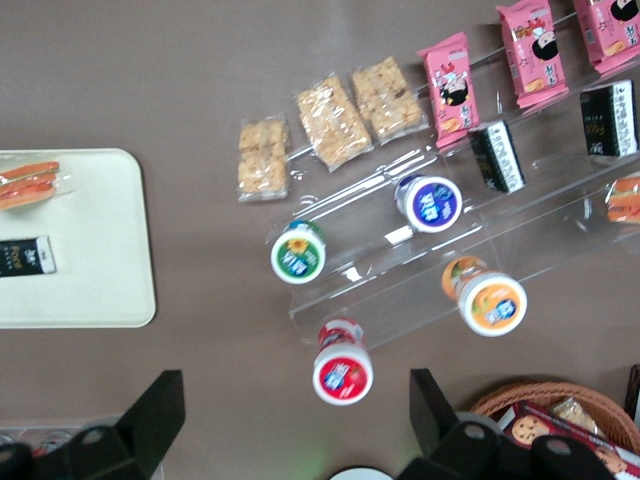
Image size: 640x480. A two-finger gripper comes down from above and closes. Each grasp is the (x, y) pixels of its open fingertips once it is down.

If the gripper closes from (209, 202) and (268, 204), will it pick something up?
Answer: No

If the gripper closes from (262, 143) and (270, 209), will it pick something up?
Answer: No

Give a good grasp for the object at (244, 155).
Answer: [[233, 158], [297, 157]]

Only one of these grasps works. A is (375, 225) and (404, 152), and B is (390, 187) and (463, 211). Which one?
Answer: B

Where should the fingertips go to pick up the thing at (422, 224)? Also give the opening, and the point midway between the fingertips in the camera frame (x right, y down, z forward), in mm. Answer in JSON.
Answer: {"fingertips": [[412, 234], [441, 168]], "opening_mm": 76, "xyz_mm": [109, -41, 410]}

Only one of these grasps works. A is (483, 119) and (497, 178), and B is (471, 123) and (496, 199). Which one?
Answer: B

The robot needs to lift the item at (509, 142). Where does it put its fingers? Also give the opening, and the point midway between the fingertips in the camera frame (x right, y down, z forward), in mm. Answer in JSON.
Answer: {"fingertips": [[461, 157], [520, 142]], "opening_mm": 67, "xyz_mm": [184, -100, 424]}

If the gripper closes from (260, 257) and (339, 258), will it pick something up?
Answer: Yes

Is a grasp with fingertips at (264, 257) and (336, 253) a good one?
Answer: Yes

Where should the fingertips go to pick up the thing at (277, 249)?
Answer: [[267, 239], [332, 262]]

